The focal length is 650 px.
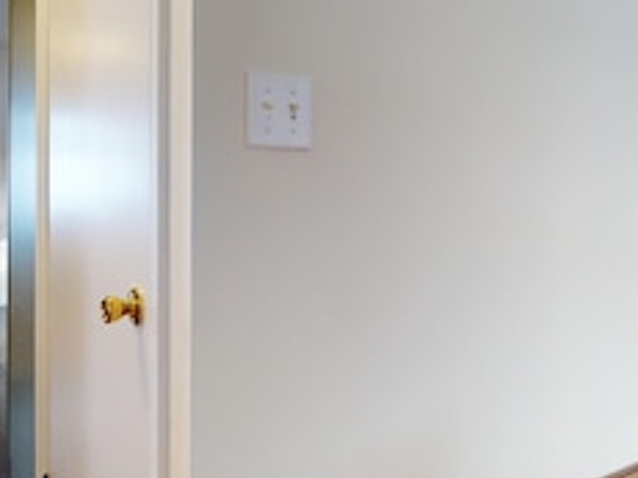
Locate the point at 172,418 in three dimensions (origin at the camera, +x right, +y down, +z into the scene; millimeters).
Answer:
(-221, 260, 995)

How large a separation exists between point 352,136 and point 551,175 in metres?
0.51

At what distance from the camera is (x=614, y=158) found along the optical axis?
4.85 feet

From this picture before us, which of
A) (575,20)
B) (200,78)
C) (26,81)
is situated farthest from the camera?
(26,81)

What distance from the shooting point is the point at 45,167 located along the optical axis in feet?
5.60

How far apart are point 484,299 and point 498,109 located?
362 mm

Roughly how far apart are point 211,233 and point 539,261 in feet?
2.39

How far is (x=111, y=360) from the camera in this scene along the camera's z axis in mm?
1235

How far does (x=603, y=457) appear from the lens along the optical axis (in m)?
1.53

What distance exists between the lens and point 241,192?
0.96 meters

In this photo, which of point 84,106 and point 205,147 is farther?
point 84,106

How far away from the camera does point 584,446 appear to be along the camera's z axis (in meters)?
1.48

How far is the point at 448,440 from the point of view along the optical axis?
48.6 inches

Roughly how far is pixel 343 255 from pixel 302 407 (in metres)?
0.24

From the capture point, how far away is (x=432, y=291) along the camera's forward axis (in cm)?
118

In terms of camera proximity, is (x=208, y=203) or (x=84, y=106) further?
(x=84, y=106)

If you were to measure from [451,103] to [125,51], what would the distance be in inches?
23.3

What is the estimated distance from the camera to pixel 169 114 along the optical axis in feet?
3.12

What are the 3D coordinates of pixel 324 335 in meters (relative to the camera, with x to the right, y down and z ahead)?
(0.00, 0.15, 1.06)

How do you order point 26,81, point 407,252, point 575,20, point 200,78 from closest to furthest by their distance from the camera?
1. point 200,78
2. point 407,252
3. point 575,20
4. point 26,81

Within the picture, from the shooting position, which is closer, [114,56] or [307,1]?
[307,1]

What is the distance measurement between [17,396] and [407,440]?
1.54 metres

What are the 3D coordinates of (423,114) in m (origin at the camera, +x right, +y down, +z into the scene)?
(0.18, -0.22, 1.14)
